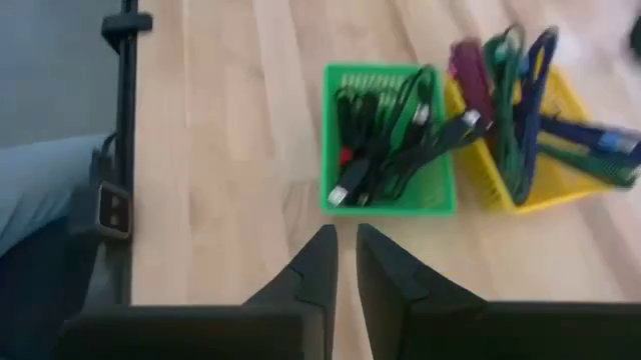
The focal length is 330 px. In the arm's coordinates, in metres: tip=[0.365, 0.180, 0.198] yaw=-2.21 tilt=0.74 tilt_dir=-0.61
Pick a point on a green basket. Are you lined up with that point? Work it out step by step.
Green basket: at (386, 195)
Spot straight below the gripper: (334, 285)
Gap right in the picture: about 0.046 m
Gap up in the picture: about 0.073 m
Picture right, in the arm's axes = (cos(yaw), sin(yaw)) = (cos(-2.21), sin(-2.21)) = (-0.597, -0.803)
Picture up, in the arm's axes = (-sin(yaw), cos(yaw)) = (0.803, -0.597)
Move = gap right * picture right + gap up * picture up = 0.046 * (-0.597, -0.803) + 0.073 * (0.803, -0.597) = (0.031, -0.081) m
Target = tip + move = (0.365, 0.180) + (0.031, -0.081) = (0.396, 0.099) m
Length of the move = sqrt(0.031^2 + (-0.081)^2) = 0.087 m
Lined up (within 0.02 m)? 0.087 >= 0.02, so no
